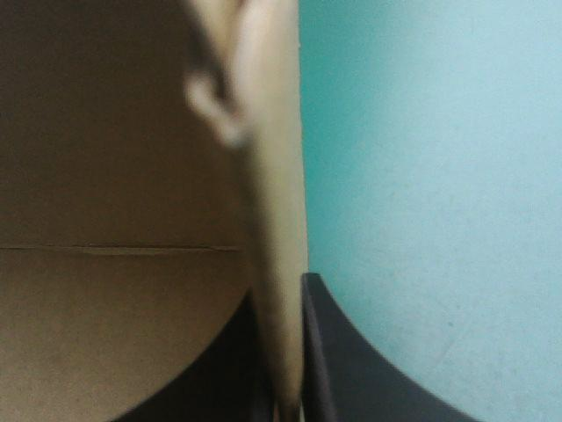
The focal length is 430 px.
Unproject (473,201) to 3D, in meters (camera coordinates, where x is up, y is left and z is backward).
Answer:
(-0.006, -0.105, -0.237)

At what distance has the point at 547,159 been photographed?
0.790 feet

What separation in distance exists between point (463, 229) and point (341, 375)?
0.18 m

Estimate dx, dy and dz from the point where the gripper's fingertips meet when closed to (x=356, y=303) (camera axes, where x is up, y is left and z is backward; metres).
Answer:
(-0.026, -0.038, -0.100)

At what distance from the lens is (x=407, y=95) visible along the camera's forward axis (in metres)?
0.28

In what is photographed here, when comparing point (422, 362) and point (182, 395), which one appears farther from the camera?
point (422, 362)

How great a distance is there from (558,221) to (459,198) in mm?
48

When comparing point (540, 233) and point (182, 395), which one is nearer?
point (182, 395)

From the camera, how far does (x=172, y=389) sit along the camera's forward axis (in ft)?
0.22

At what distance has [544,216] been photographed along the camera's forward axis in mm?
226

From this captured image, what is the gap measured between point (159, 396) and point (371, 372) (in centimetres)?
3.4

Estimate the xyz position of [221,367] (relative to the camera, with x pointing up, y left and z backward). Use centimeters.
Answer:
(-3.0, 1.0, -7.5)

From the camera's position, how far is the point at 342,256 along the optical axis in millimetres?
237

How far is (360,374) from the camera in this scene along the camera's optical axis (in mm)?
73

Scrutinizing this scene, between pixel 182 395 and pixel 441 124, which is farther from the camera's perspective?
pixel 441 124

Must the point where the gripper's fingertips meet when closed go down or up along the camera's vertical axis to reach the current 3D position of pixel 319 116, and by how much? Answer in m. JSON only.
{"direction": "up", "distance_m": 0.081}

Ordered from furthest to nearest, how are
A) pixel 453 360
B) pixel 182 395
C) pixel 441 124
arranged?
pixel 441 124 > pixel 453 360 > pixel 182 395

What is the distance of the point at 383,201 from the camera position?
248mm

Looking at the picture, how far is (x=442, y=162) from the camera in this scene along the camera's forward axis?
25.2cm

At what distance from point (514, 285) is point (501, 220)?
3.5 centimetres

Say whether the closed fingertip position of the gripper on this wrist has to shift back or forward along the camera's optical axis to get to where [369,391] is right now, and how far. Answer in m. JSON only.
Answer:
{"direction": "back", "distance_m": 0.056}

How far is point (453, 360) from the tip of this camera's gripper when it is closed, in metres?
0.12

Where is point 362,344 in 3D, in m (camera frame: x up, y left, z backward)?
(-0.029, -0.016, -0.083)

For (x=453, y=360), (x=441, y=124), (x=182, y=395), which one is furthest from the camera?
(x=441, y=124)

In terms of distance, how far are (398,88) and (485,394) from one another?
0.18 meters

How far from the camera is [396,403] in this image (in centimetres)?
6.3

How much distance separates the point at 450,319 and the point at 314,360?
0.15 metres
